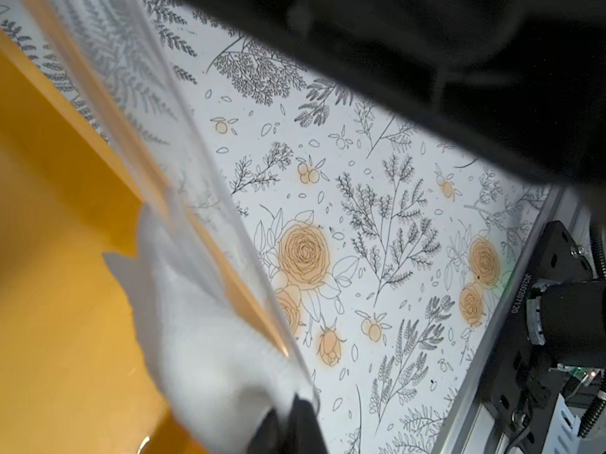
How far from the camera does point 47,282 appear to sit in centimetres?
19.8

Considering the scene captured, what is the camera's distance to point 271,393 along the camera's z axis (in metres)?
0.10

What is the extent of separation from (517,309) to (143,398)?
31.2 centimetres

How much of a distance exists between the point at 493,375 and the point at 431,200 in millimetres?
134

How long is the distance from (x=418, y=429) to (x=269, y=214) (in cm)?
17.0

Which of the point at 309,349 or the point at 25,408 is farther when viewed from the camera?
the point at 309,349

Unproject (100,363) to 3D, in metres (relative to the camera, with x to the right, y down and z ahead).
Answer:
(-0.097, 0.060, 0.206)

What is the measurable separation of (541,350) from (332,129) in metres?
0.25

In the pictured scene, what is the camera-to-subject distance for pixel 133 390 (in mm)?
213

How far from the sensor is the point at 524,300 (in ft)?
1.29

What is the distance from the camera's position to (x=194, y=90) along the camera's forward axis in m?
0.26

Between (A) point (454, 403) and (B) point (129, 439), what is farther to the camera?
(A) point (454, 403)

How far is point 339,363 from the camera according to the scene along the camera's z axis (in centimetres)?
28.4

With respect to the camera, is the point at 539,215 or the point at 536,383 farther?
the point at 539,215

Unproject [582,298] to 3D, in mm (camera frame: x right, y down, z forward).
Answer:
(217, 50, 357)

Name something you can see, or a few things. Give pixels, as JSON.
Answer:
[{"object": "white cloth", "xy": [210, 366]}]

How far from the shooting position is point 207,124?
0.848 ft

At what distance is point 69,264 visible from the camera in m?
0.20
